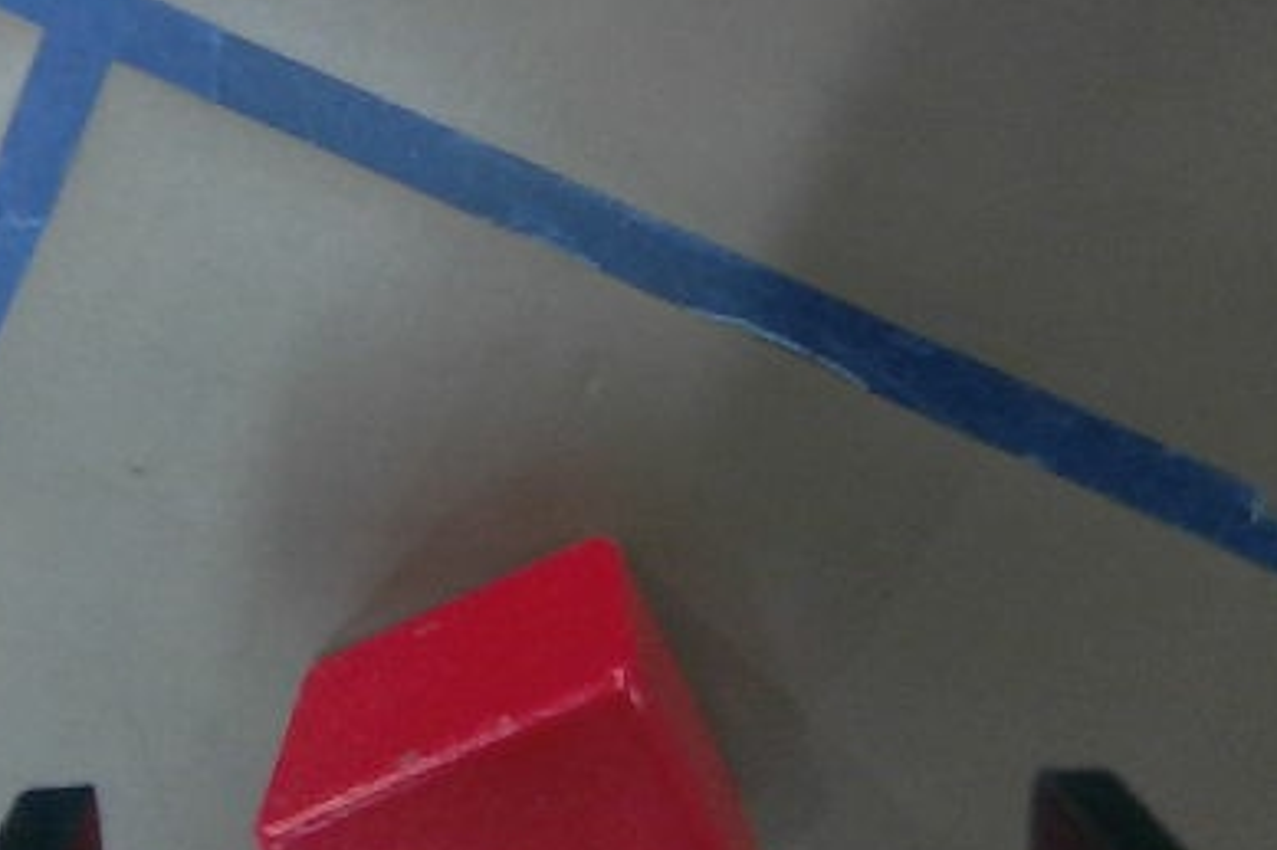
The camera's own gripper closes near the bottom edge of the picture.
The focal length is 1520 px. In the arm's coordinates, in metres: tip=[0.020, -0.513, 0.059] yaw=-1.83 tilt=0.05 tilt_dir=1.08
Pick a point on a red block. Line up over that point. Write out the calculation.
Red block: at (530, 841)
Spot straight below the gripper: (551, 766)
Error right in the image ~ -0.003 m
Error up in the image ~ -0.009 m
Image right, in the arm's axes = (cos(yaw), sin(yaw)) = (cos(-1.83), sin(-1.83)) = (-0.256, -0.967)
Image up, in the arm's axes = (-sin(yaw), cos(yaw)) = (0.967, -0.256)
Move = error right * image right + error up * image up = -0.003 * (-0.256, -0.967) + (-0.009) * (0.967, -0.256) = (-0.008, 0.005) m
New position = tip + move = (0.020, -0.513) + (-0.008, 0.005) = (0.012, -0.508) m
Distance to move = sqrt((-0.008)**2 + 0.005**2) = 0.009 m
Already lined up (within 0.02 m)? 0.009 < 0.02, so yes
